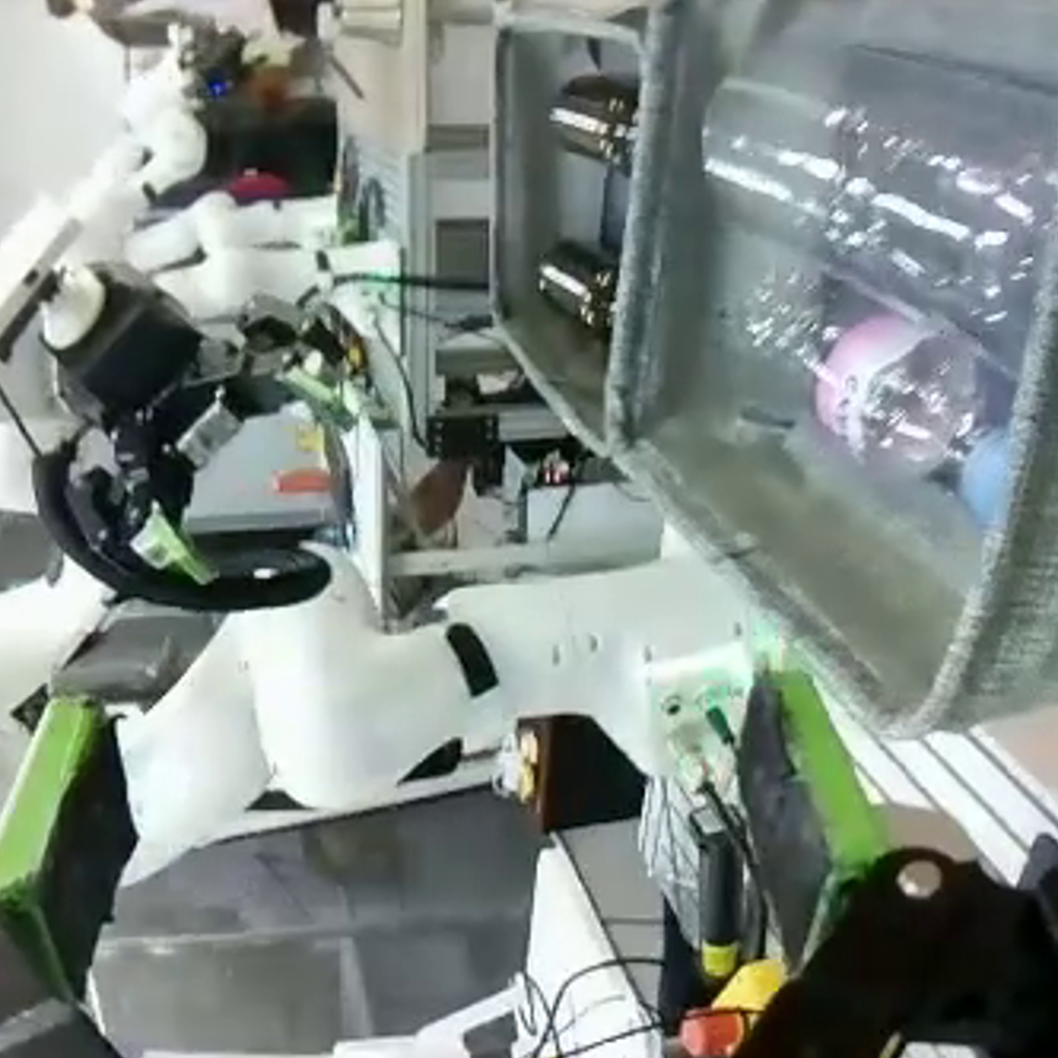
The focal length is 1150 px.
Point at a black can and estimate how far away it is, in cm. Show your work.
Position in the image: (592, 112)
Endpoints: (584, 154), (606, 78)
Span in the image = √((606 − 584)² + (154 − 78)²) = 79 px
Real span ≈ 4.8 cm
Distance = focal length × real span ÷ span in the image = 1150 × 4.8 ÷ 79 = 69.9 cm
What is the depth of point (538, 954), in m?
1.056
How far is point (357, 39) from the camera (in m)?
2.186
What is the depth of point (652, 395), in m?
0.512
